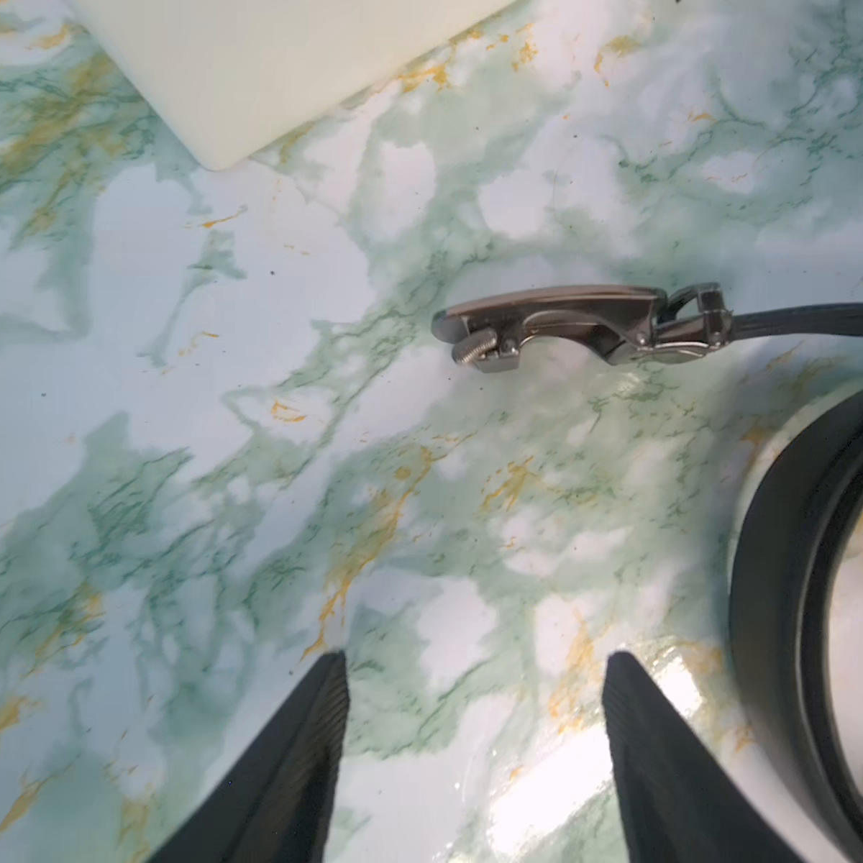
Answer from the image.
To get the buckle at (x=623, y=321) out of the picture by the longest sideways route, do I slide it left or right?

left

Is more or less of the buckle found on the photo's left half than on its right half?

less

